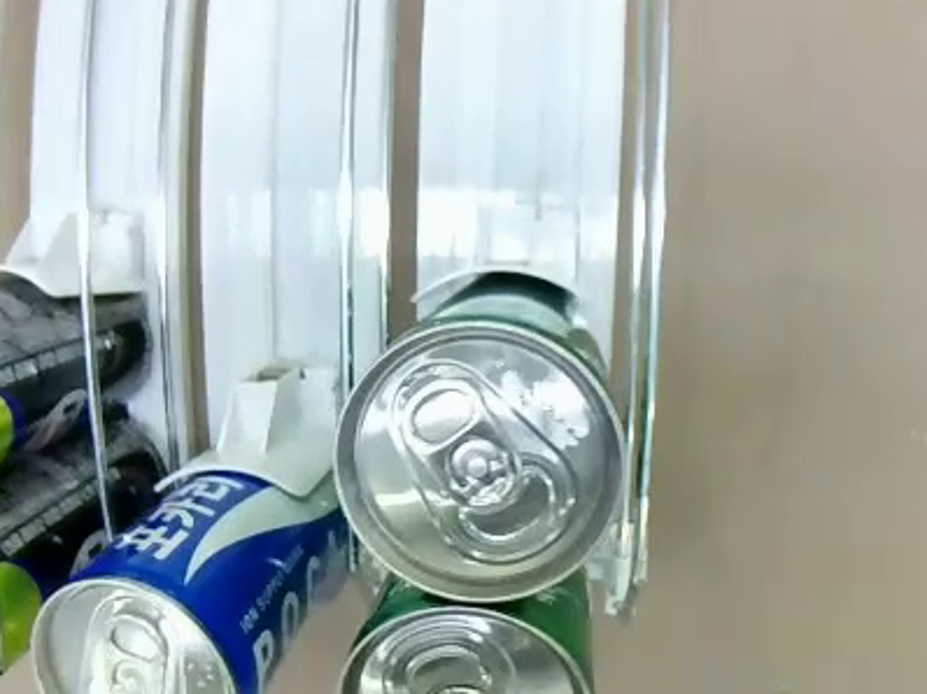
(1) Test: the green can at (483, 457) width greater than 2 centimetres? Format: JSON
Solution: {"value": true}
